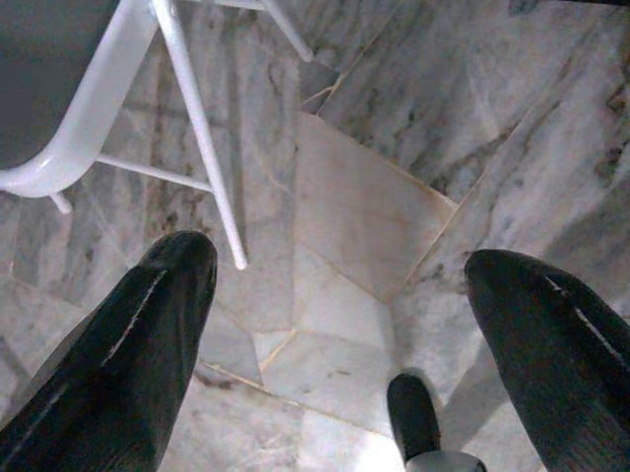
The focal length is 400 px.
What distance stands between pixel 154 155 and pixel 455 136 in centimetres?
55.8

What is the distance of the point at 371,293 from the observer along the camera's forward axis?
65.7 cm

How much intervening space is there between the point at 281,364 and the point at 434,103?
515 mm

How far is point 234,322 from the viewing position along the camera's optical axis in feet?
2.274

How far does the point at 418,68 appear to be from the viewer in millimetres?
697

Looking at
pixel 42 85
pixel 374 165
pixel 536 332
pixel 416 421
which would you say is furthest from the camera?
pixel 374 165

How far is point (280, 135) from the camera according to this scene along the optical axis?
2.383ft

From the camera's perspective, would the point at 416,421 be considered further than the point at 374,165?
No

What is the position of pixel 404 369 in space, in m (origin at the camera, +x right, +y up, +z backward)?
(0.137, -0.214, -0.630)

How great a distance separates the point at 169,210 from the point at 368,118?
0.402 m

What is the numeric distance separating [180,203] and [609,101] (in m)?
0.753

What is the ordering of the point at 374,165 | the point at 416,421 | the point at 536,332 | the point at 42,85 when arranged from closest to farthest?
1. the point at 536,332
2. the point at 42,85
3. the point at 416,421
4. the point at 374,165

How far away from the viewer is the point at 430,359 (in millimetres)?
625

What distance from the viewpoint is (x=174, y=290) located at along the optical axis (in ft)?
0.241

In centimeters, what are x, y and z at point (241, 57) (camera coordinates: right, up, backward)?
(-14.7, 34.2, -76.8)

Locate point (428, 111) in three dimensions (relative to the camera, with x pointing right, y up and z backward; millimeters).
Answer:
(191, 211, -683)

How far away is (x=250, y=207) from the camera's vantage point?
0.717 metres

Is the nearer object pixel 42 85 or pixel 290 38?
pixel 42 85

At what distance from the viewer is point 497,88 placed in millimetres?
671

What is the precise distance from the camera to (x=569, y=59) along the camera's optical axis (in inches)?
25.97

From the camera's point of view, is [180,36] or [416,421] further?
[416,421]

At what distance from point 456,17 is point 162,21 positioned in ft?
1.793

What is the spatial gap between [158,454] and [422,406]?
592 millimetres
